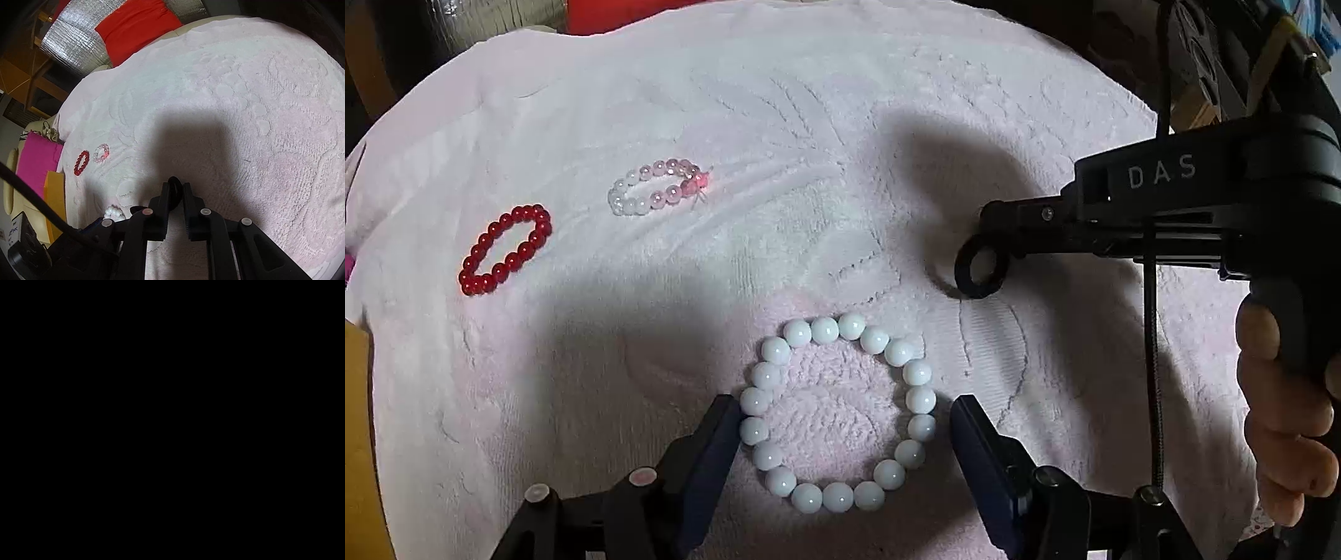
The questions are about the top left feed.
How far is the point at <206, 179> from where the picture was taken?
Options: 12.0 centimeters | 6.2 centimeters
12.0 centimeters

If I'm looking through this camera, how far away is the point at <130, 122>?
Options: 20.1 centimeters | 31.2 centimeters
20.1 centimeters

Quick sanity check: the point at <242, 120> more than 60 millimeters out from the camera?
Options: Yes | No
Yes

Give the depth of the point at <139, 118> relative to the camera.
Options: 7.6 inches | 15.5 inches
7.6 inches

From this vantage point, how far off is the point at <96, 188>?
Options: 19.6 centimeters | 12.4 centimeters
19.6 centimeters

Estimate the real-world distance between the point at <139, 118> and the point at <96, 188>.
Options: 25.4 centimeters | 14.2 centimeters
14.2 centimeters

